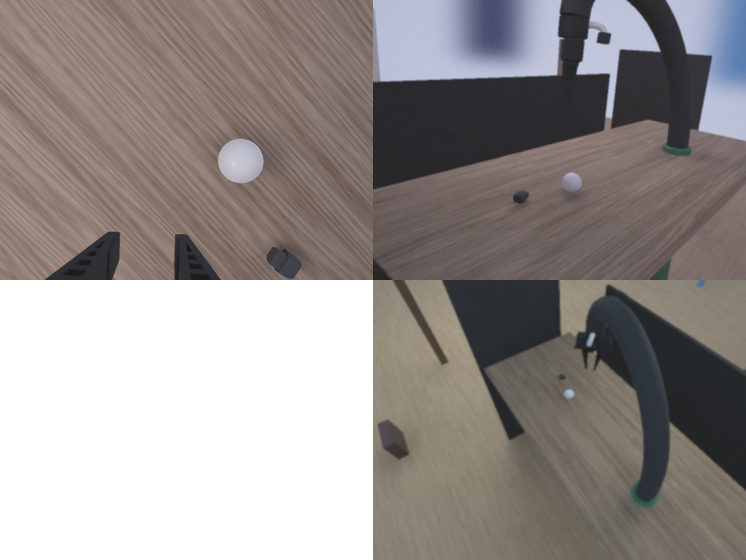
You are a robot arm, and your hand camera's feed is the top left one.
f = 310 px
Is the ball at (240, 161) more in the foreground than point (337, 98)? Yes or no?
yes
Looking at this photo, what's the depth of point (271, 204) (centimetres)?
33.2cm
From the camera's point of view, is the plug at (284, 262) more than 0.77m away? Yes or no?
no
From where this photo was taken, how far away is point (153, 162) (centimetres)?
31.8cm
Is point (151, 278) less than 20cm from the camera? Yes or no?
no
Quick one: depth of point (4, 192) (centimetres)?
31.2cm
